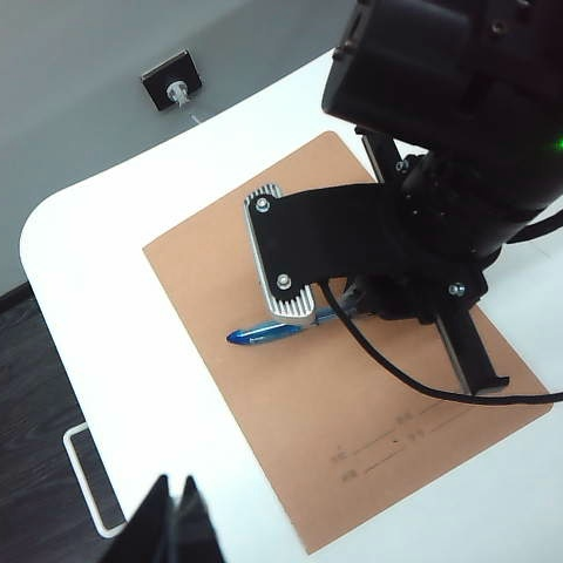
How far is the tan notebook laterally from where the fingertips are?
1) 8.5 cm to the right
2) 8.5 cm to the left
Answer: 1
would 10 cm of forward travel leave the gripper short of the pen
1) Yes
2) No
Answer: 1
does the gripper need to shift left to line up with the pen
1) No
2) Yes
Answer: 1
